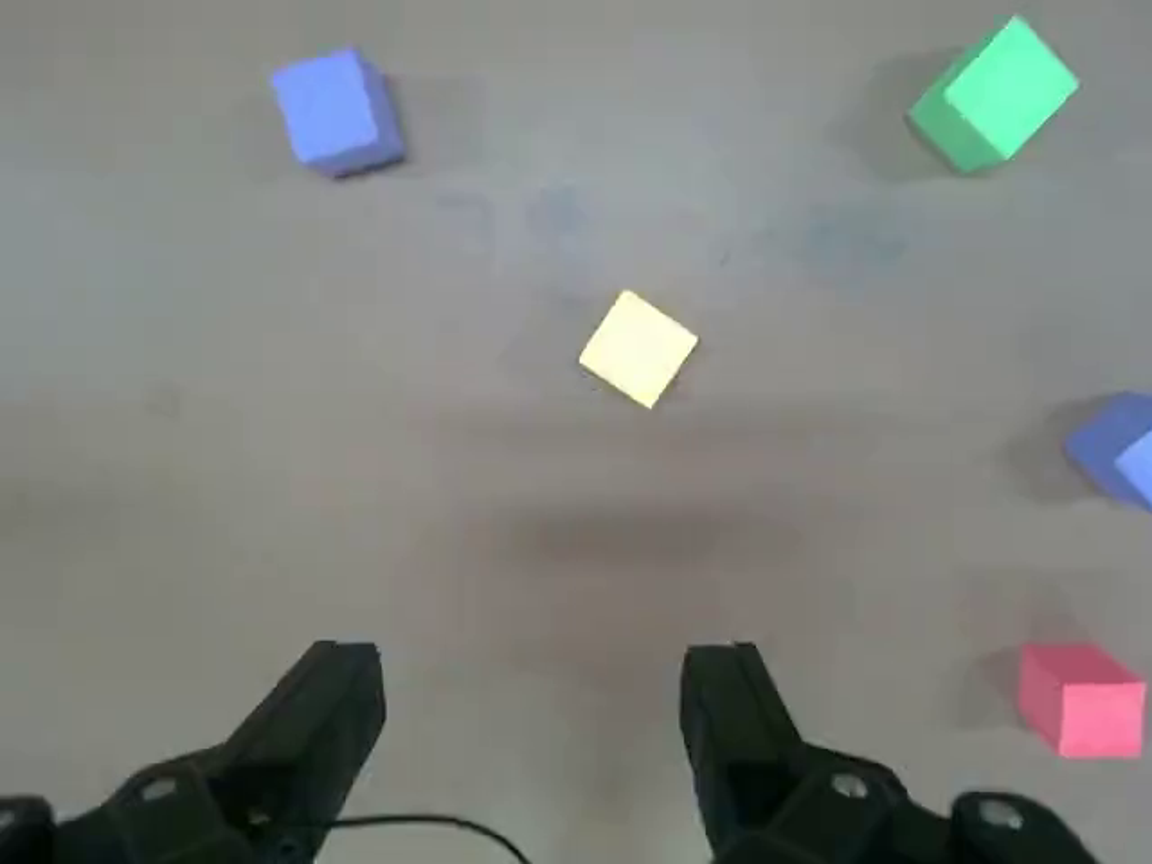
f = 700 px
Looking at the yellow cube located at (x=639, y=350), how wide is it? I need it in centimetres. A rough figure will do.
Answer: 6 cm
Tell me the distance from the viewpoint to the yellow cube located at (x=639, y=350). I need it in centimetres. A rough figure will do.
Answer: 48 cm
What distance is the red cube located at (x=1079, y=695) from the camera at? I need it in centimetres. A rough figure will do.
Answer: 52 cm
